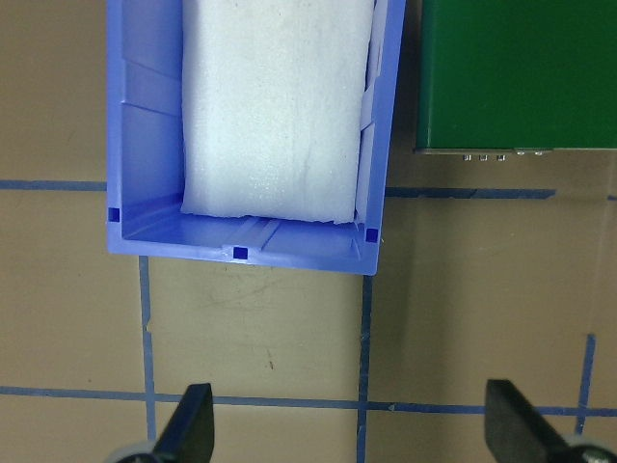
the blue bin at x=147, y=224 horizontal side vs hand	left
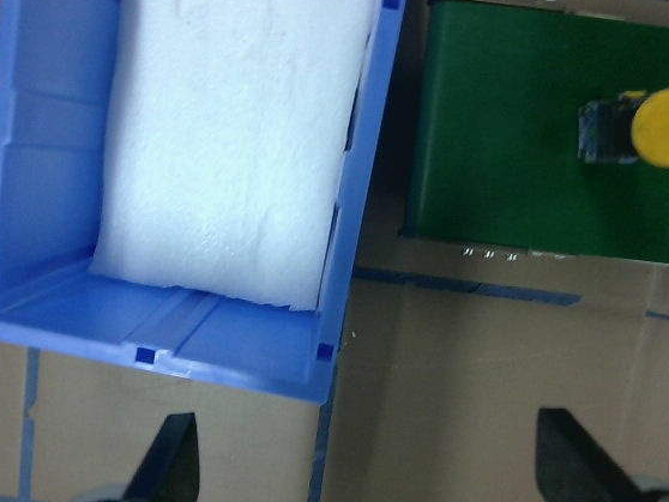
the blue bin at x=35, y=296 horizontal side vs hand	left
